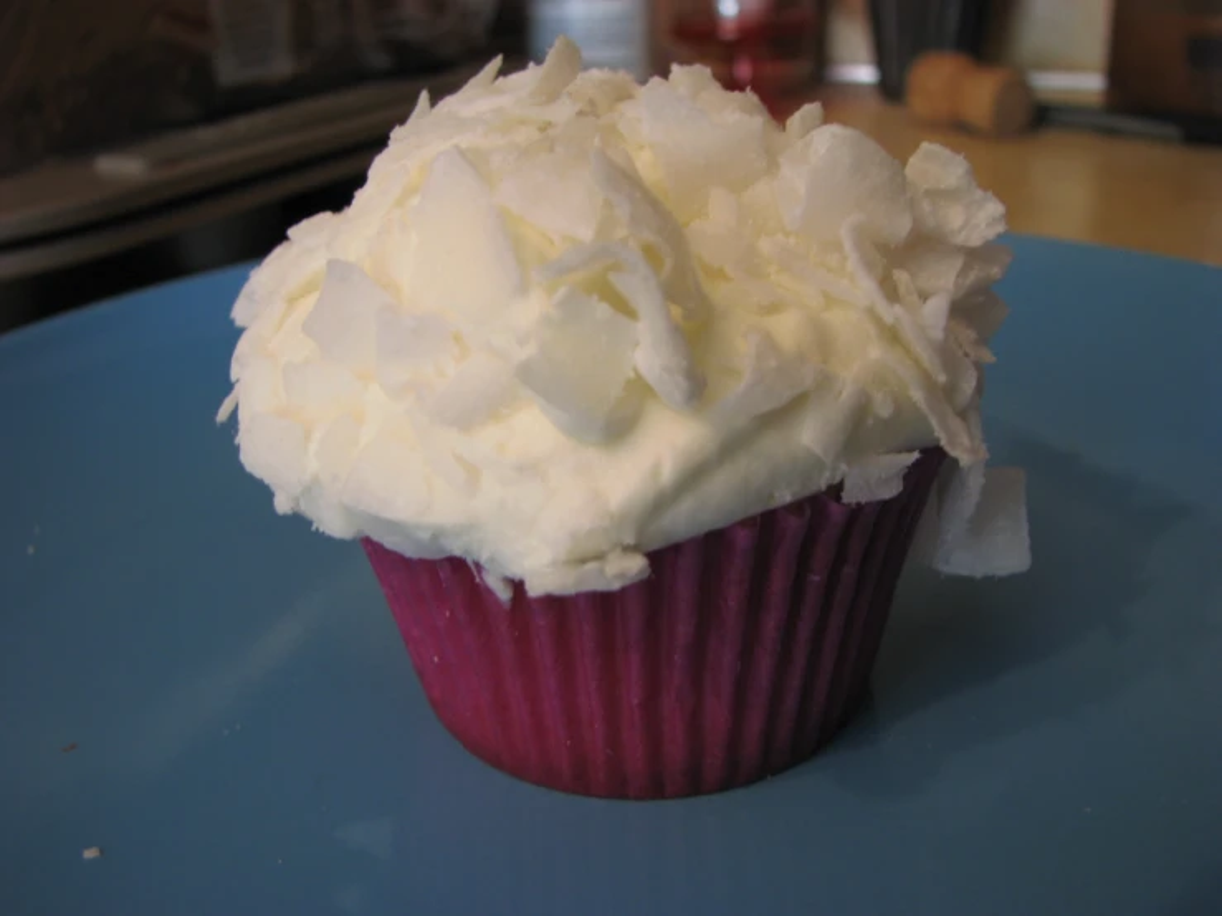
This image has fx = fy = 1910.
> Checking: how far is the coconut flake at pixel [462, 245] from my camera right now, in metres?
0.209 m from the camera.
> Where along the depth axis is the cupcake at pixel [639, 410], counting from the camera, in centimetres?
Approximately 20.3 cm.
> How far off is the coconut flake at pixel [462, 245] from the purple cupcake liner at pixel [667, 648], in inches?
I'd say 2.1 in.
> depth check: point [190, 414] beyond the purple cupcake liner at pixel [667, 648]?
Yes.
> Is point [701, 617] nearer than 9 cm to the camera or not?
No.
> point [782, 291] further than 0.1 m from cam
Yes.
